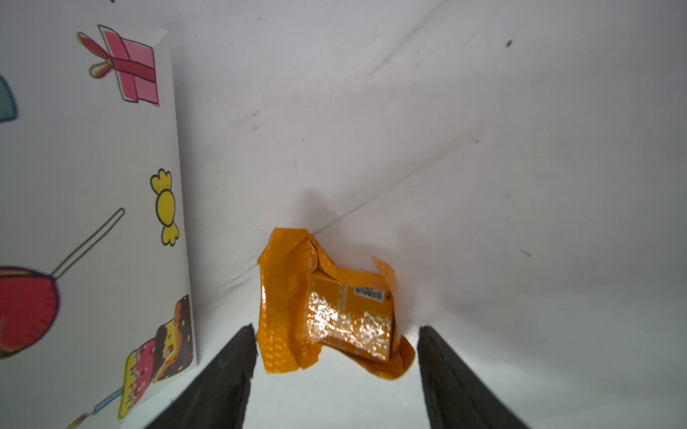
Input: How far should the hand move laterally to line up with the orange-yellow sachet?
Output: left: 0.1 inches
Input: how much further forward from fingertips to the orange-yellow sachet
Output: about 0.8 inches
